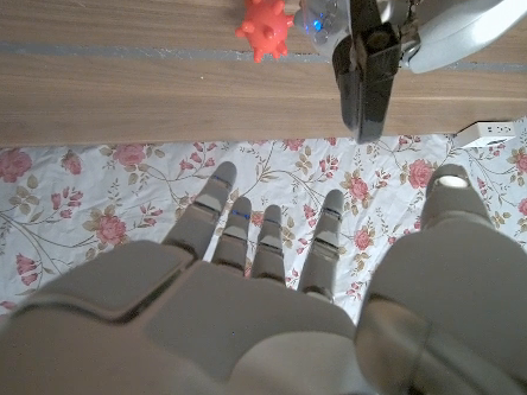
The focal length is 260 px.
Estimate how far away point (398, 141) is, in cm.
75.7
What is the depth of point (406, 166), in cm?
75.5
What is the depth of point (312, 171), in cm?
68.4
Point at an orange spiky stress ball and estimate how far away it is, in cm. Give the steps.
Pixel: (266, 24)
Edge pixels: (242, 24), (286, 33)
Size in the image = sqrt((286 - 242)^2 + (33 - 24)^2) = 45 px
Actual size: about 4.8 cm
Depth = focal length * actual size / size in the image = 260 * 4.8 / 45 = 27.7 cm
